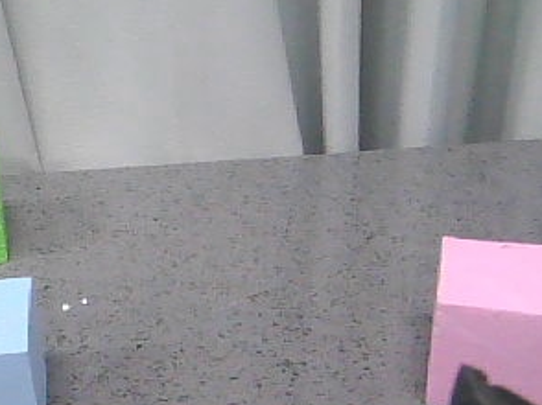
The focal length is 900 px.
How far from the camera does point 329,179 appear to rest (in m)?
0.647

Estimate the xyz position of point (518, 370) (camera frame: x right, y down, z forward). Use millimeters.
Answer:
(108, 74, 411)

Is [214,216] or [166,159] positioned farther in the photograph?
[166,159]

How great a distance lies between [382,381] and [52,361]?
0.169 metres

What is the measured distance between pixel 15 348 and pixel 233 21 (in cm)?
33.5

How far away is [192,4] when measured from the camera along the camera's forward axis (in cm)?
62.9

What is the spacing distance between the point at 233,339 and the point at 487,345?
0.134m

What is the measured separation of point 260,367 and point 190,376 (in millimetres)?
36

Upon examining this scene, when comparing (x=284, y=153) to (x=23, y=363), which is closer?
(x=23, y=363)

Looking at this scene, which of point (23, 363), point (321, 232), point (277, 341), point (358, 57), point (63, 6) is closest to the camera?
point (23, 363)

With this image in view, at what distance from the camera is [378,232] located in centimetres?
57.8

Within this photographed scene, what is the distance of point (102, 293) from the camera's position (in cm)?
51.8

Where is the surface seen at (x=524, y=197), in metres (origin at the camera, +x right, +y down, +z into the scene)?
(0.165, -0.002, 0.618)

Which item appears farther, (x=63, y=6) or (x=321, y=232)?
(x=63, y=6)

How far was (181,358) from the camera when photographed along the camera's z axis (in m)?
0.464

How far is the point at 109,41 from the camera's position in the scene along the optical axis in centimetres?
63.9

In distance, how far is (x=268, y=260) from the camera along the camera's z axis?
21.67 inches

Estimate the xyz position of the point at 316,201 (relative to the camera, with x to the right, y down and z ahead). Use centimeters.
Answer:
(3.0, 0.0, 61.6)

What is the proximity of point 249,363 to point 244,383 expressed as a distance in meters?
0.017

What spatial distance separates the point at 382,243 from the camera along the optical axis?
567mm

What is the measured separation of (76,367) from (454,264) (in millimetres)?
195

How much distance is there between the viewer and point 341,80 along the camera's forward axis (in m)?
0.672

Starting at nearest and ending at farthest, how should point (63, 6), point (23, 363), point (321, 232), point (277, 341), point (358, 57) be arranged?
1. point (23, 363)
2. point (277, 341)
3. point (321, 232)
4. point (63, 6)
5. point (358, 57)
